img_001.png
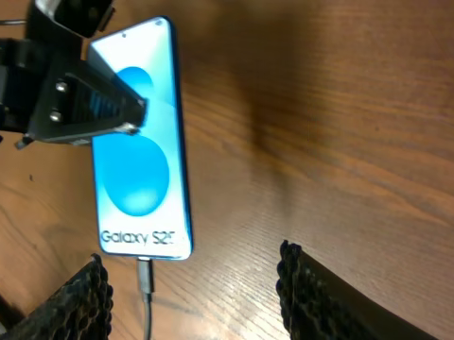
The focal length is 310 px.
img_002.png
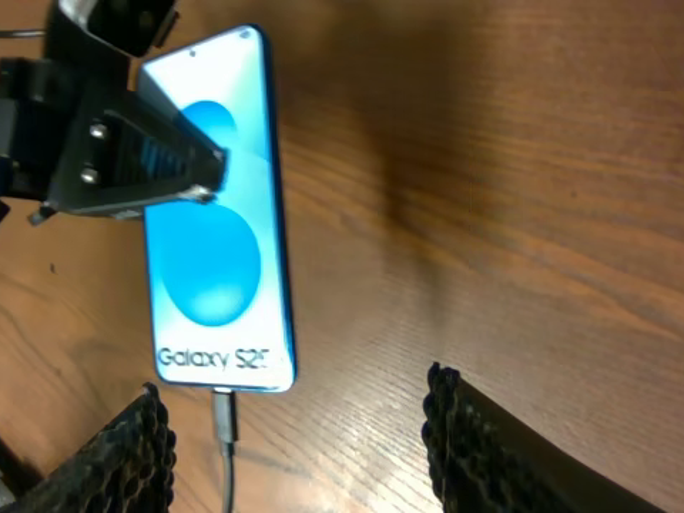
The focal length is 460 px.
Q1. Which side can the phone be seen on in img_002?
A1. left

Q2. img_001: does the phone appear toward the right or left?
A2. left

